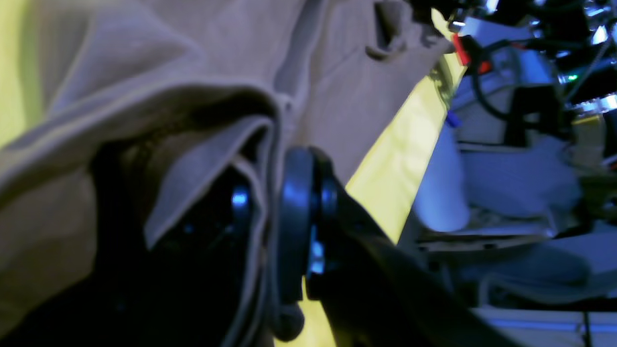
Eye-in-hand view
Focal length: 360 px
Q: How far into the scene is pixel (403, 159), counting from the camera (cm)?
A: 35.3 cm
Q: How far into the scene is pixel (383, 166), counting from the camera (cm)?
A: 31.5 cm
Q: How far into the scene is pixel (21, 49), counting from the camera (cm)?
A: 11.8 cm
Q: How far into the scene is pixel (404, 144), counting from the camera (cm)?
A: 36.1 cm
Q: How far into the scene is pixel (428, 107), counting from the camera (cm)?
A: 42.8 cm
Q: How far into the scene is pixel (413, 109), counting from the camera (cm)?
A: 39.3 cm
